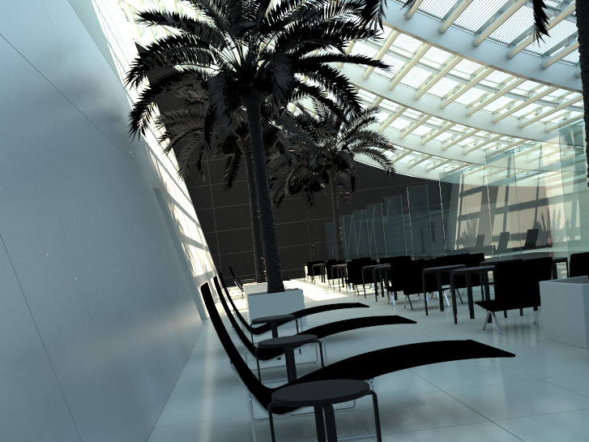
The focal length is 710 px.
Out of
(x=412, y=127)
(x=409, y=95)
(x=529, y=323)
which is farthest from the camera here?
(x=412, y=127)

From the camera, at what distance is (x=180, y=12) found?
2996 cm

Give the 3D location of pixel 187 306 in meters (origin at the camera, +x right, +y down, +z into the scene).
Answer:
(-1.95, 1.56, 12.76)

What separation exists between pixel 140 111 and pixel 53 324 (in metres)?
9.09

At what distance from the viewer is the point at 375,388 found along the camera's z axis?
6.28 m

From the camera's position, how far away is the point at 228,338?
17.5 feet

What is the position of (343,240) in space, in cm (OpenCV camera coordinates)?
(205, 84, 2987)

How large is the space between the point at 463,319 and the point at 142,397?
252 inches

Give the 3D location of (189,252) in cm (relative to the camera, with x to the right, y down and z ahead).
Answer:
(-289, 87, 1955)

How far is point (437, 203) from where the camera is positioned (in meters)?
17.9

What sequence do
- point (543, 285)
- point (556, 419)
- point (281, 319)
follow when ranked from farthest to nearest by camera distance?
1. point (281, 319)
2. point (543, 285)
3. point (556, 419)

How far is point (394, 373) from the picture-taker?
22.7 feet

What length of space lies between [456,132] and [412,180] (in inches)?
377

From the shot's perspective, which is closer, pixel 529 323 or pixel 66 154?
pixel 66 154

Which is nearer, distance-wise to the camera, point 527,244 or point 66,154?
point 66,154

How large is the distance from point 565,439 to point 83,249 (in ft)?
12.3

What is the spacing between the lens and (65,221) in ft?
17.5

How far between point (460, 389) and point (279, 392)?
244 centimetres

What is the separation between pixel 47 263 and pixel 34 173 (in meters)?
0.86

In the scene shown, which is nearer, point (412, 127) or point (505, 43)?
point (505, 43)

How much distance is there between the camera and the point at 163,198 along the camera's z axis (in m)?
16.8

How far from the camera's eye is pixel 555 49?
19493mm

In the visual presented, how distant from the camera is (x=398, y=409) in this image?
5366 millimetres
